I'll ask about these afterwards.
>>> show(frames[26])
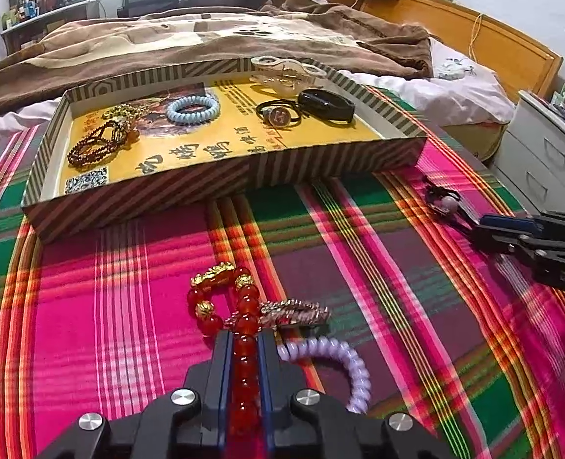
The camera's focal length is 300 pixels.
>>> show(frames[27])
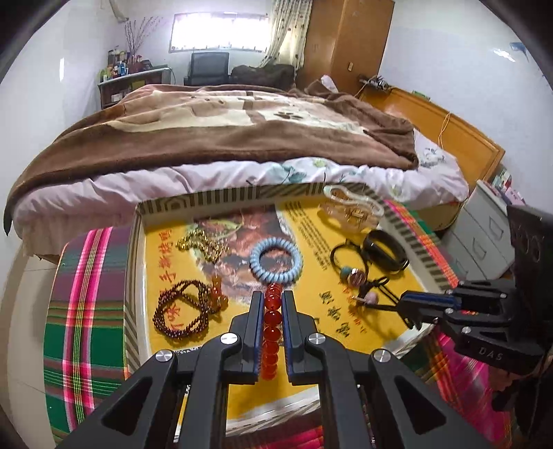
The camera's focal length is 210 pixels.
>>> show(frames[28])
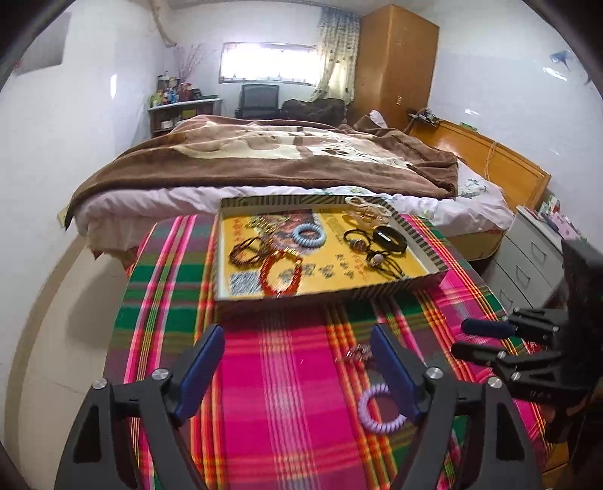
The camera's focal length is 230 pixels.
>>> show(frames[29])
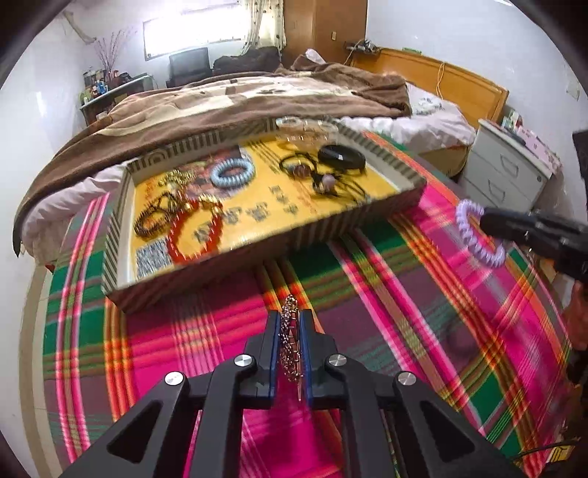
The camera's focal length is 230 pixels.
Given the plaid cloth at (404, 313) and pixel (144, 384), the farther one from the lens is the plaid cloth at (404, 313).
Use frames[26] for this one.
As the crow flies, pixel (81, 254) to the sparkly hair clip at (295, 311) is 132 mm.
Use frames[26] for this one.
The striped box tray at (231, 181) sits 193 mm from the camera.
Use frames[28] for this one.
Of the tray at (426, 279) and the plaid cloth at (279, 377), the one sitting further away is the tray.
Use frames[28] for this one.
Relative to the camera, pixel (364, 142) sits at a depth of 1406 mm.
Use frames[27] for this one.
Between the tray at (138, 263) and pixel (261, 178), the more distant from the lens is pixel (261, 178).
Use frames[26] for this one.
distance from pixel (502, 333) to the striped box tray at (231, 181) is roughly 210 mm
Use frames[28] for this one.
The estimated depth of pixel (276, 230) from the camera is 374 mm.
